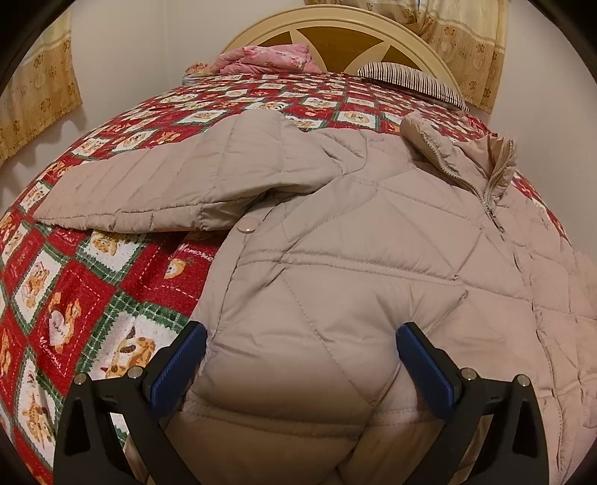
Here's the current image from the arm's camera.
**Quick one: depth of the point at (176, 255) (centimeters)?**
14.1

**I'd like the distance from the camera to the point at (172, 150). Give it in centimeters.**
21.5

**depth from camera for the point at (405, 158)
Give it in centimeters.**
22.8

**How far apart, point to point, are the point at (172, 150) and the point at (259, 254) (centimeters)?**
19.8

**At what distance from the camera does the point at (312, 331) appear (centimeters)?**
9.2

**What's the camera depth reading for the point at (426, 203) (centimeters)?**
17.3

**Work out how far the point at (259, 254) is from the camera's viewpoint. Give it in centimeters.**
11.8

